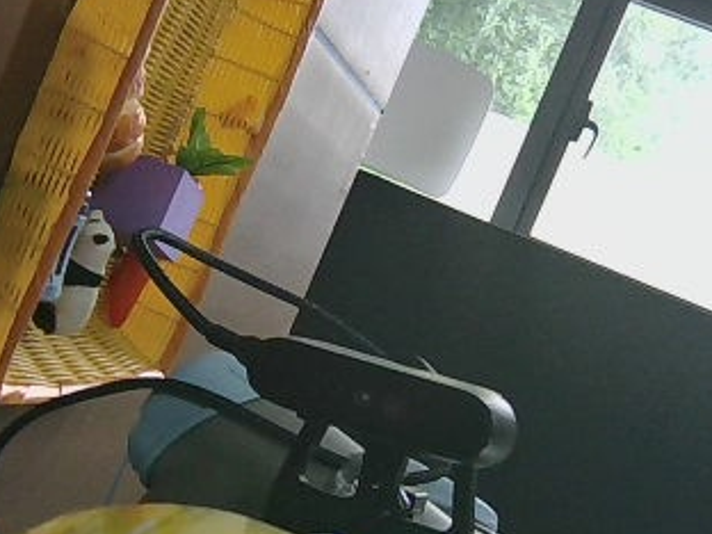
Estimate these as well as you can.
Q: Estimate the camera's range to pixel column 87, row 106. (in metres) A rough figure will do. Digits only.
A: 0.68
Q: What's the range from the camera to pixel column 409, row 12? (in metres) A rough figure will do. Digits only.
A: 1.44
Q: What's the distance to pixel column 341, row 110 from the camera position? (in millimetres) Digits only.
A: 1330
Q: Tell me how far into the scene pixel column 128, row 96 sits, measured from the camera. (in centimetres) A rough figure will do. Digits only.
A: 68
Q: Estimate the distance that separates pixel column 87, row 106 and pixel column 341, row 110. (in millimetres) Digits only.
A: 672
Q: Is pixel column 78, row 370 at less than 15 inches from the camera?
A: nope
